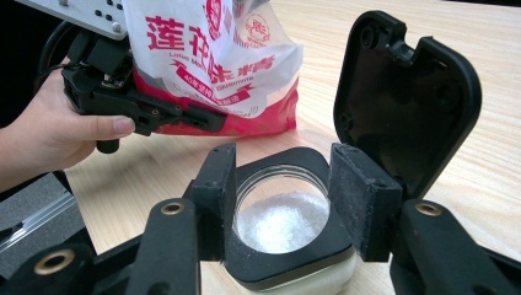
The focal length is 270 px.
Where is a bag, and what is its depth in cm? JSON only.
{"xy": [218, 57], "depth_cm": 17.8}
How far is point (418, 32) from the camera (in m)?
0.387
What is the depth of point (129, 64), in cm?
21.9
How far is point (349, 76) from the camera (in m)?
0.144
